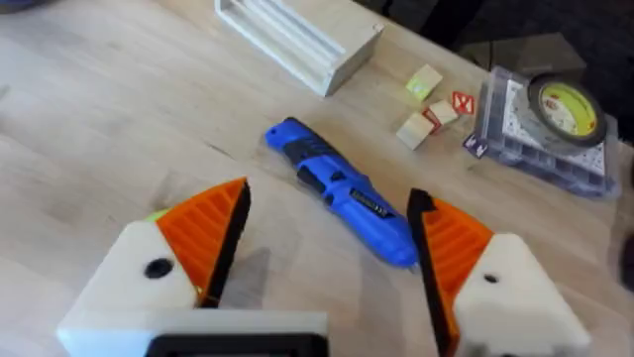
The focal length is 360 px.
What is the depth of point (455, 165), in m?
0.46
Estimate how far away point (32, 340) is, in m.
0.29
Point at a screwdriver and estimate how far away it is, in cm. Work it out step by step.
Pixel: (347, 196)
Edge pixels: (330, 208), (364, 175)
Size in the image = √((364 − 330)² + (208 − 175)²) = 47 px
Physical size ≈ 4.9 cm
Depth = focal length × physical size / size in the image = 360 × 4.9 / 47 = 37.5 cm
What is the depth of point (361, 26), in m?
0.45
